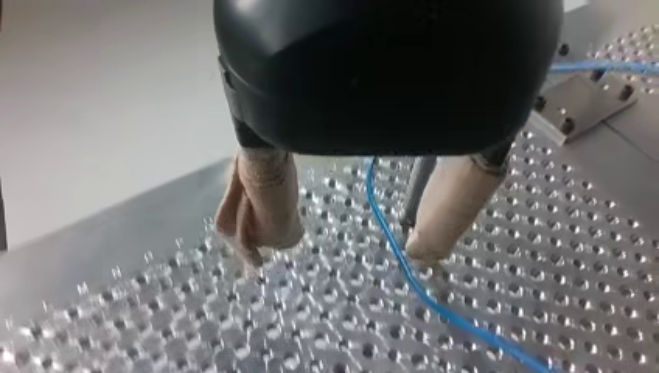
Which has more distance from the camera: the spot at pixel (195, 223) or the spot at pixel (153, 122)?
spot at pixel (153, 122)
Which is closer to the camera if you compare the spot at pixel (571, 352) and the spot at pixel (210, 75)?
spot at pixel (571, 352)
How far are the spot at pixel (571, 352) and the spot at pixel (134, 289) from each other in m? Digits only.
0.260
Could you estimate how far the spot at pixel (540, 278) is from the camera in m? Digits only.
0.304
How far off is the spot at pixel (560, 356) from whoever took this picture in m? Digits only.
0.274
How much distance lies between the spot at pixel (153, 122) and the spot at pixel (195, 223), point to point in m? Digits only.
0.104
